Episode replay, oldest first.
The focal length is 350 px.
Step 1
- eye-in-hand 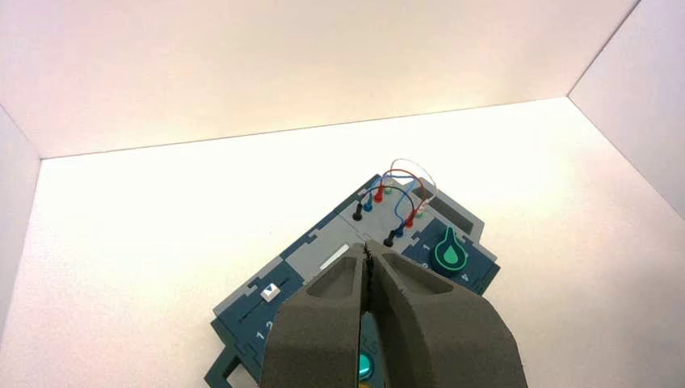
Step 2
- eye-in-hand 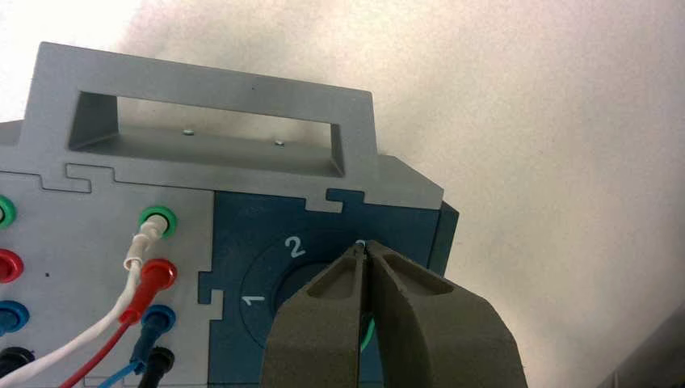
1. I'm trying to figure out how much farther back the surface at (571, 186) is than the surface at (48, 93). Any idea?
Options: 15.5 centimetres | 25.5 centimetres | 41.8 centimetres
15.5 centimetres
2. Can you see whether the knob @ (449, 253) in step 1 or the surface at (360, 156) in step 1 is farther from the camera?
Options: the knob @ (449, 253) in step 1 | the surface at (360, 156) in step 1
the surface at (360, 156) in step 1
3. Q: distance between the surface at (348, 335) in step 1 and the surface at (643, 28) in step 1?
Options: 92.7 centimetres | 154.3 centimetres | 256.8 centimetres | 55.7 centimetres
92.7 centimetres
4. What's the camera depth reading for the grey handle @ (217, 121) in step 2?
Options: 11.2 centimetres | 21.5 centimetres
21.5 centimetres
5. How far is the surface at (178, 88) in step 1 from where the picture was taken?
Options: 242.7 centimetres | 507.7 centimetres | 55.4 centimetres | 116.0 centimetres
55.4 centimetres
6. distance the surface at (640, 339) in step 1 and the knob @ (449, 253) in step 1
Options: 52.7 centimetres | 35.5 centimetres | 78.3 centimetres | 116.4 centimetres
35.5 centimetres
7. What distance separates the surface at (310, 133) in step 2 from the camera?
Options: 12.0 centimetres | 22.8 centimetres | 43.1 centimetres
22.8 centimetres
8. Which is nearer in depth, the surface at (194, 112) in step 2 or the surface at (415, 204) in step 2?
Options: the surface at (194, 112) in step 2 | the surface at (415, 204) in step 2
the surface at (415, 204) in step 2
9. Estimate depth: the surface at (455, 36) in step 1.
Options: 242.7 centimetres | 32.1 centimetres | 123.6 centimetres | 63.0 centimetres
63.0 centimetres
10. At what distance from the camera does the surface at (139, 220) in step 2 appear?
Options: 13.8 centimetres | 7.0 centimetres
13.8 centimetres
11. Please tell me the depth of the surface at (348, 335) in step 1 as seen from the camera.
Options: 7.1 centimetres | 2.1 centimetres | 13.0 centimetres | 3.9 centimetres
7.1 centimetres
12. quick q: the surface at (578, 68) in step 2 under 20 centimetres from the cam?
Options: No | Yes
No
